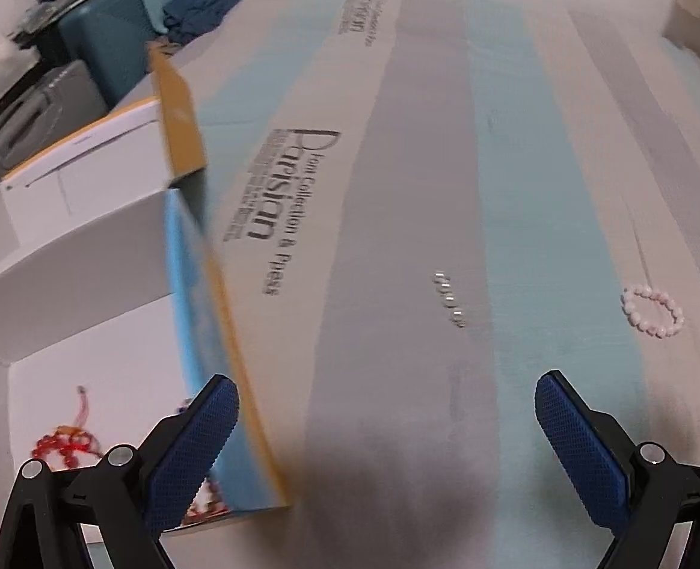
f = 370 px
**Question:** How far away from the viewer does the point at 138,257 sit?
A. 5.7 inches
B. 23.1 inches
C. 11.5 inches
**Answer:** C

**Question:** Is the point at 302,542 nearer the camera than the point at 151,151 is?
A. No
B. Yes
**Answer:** B

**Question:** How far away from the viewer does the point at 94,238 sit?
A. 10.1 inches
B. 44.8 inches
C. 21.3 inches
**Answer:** A

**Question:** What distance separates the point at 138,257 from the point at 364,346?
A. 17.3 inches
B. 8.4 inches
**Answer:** B

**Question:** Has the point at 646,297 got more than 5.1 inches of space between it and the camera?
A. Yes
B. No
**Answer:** A

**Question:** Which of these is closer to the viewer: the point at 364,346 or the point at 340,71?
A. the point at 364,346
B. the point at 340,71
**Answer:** A

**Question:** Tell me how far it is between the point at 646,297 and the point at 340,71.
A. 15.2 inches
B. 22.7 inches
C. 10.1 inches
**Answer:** B

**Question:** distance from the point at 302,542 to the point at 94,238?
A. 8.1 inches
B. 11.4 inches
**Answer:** B

